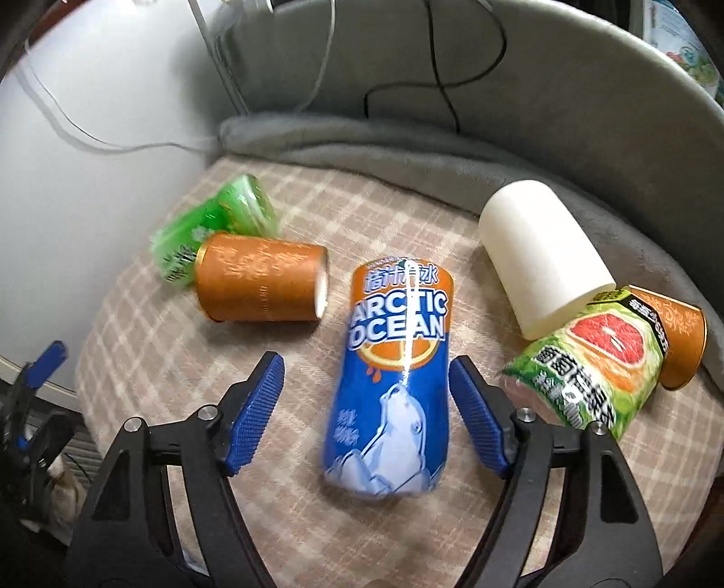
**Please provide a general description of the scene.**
A gripper with two black fingers is positioned above a checked cloth surface on which several drink containers and cups lie. A blue and orange can is between the fingers, with a green container and an orange-brown cup to the left, and a white cylindrical object, a fruit-labelled container and another orange-brown cup to the right. A curved grey wall and folded grey fabric enclose the far side.

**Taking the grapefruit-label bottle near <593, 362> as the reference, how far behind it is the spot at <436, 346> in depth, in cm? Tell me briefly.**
4.4 cm.

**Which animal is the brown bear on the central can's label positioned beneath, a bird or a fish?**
The bear on the label is white rather than brown, and it is beneath an orange fruit design instead of a bird or a fish.

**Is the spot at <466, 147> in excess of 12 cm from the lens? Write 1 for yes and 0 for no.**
1

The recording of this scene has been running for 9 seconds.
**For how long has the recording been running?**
9 seconds.

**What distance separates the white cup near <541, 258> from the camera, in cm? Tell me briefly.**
About 13.5 cm from the camera.

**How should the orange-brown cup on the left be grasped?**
It should be grasped gently around its sides, with only light pressure so that its wall is not crushed.

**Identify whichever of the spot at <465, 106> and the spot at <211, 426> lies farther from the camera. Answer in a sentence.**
The spot at <465, 106> is further.

